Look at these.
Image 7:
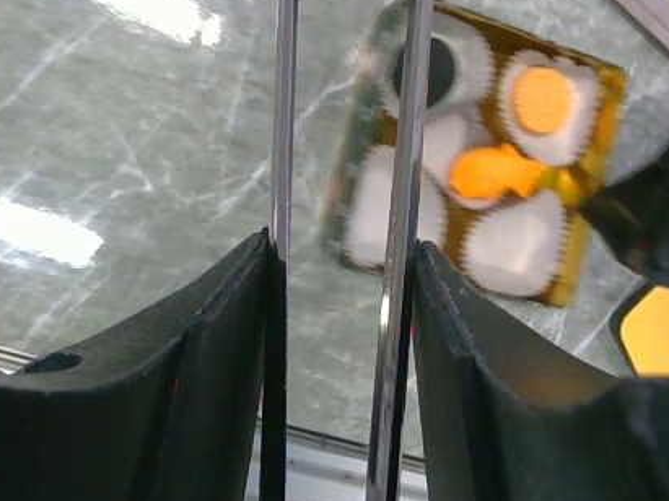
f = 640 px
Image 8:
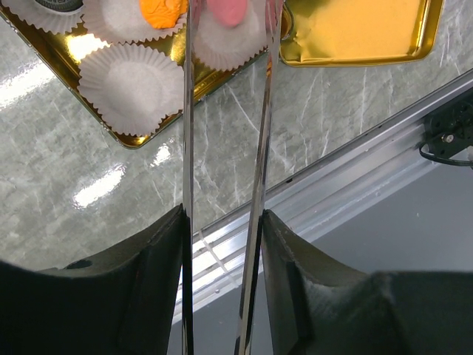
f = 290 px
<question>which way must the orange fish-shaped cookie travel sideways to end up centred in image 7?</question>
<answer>left</answer>
